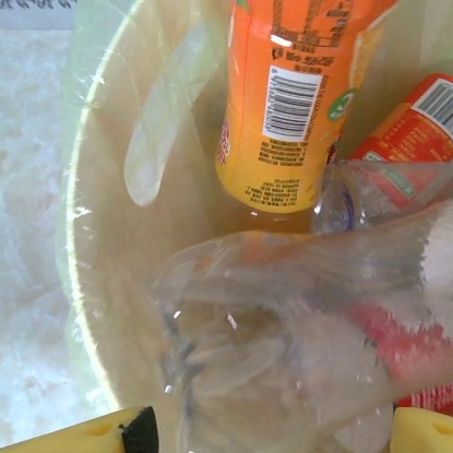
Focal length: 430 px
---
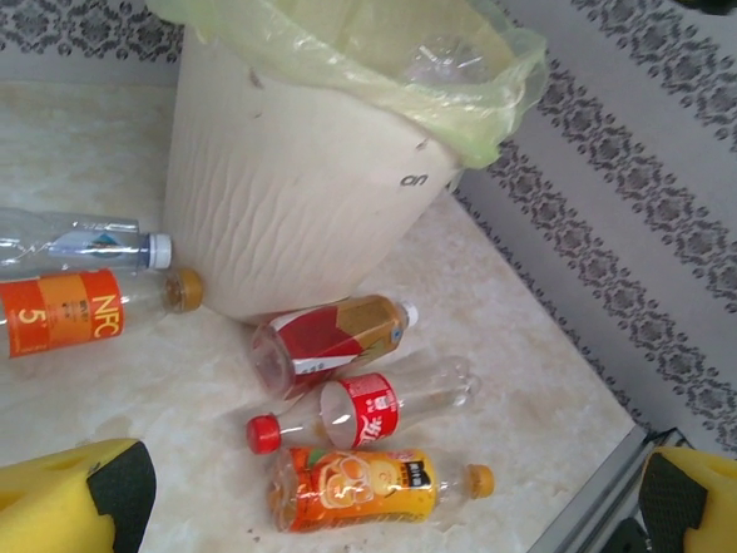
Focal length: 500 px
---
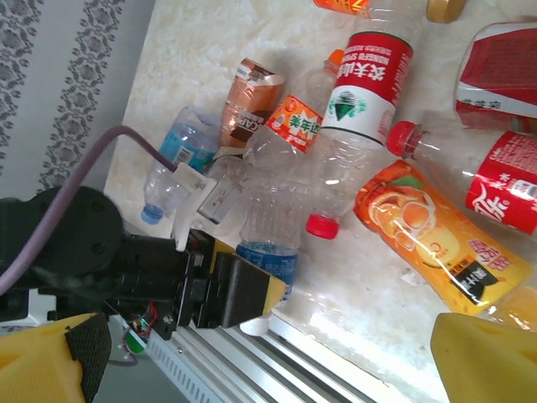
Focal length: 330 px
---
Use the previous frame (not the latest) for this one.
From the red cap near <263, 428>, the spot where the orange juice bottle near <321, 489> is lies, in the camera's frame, 5.0 cm right, 3.8 cm down and 2.8 cm back.
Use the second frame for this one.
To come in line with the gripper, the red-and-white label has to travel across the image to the right.
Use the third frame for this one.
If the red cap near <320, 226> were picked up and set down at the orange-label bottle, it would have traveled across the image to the right.
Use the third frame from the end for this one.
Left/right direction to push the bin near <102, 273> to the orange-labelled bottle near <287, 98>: right.
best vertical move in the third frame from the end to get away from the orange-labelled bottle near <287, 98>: down
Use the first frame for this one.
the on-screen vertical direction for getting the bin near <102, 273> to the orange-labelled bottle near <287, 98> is up
